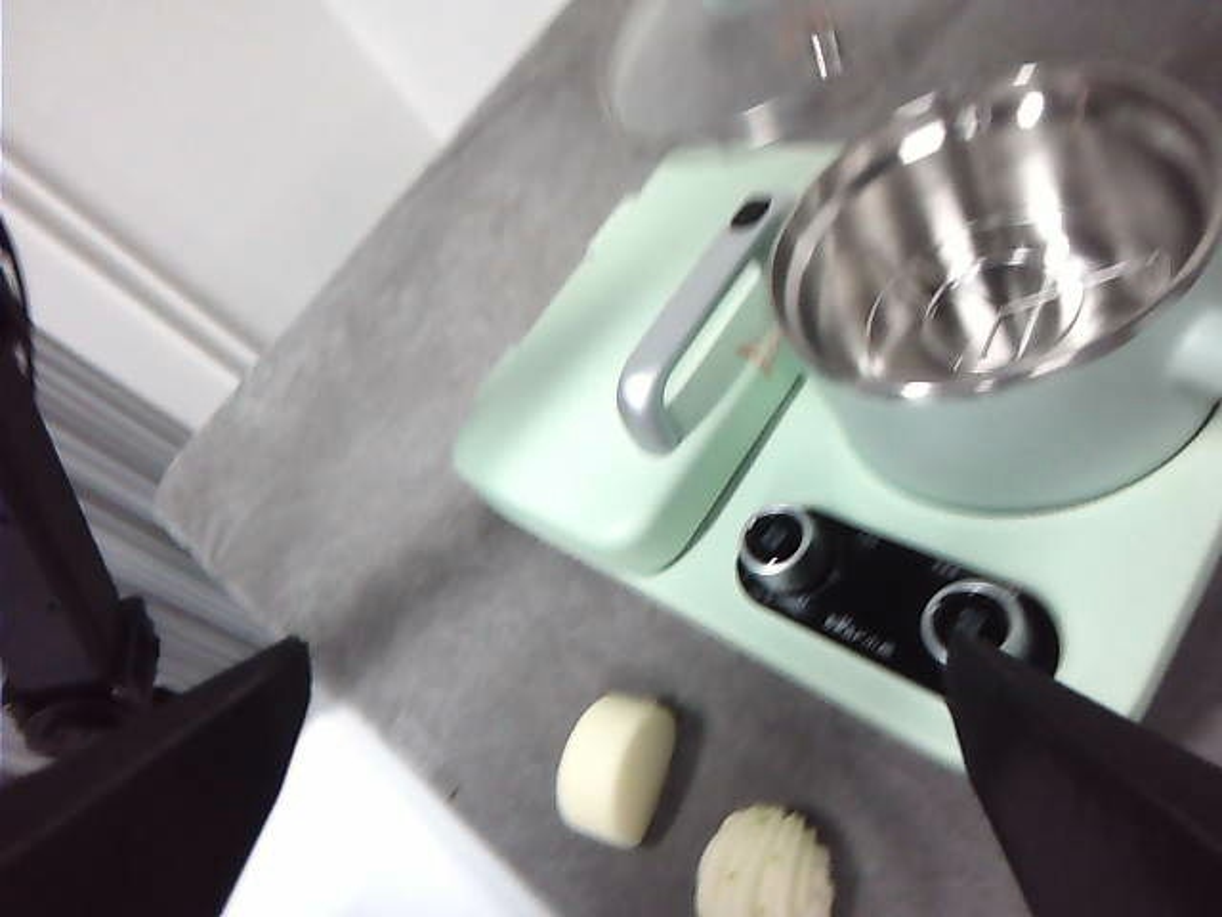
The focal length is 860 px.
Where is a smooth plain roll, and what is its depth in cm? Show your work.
Position in the image: (621, 744)
Edges: (564, 749), (663, 782)
Size in pixels = √((663 - 564)² + (782 - 749)²) = 104 px
Physical size ≈ 4.8 cm
Depth = focal length × physical size / size in pixels = 860 × 4.8 / 104 = 39.7 cm
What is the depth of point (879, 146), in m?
0.35
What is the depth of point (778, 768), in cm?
38.1
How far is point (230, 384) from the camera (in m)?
1.48
